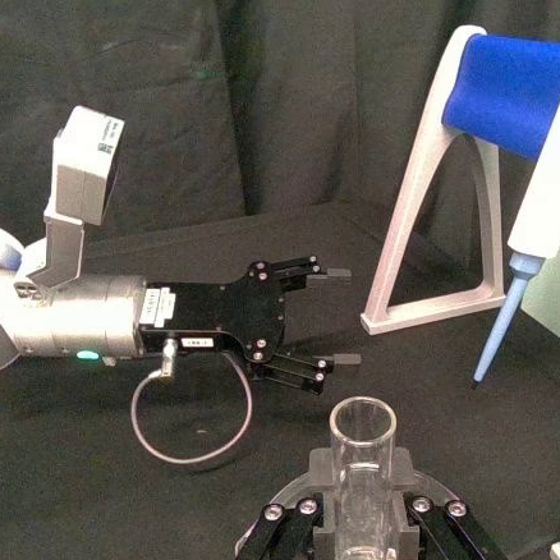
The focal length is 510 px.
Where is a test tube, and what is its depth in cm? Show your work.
Position in the image: (363, 421)
Edge pixels: (334, 481), (390, 481)
Size in pixels = 390 − 334 = 56 px
True size ≈ 1.6 cm
Depth = focal length × true size ÷ size in pixels = 510 × 1.6 ÷ 56 = 14.6 cm
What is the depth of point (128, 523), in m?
0.336
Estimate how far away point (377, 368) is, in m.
0.468
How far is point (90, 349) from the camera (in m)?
0.331
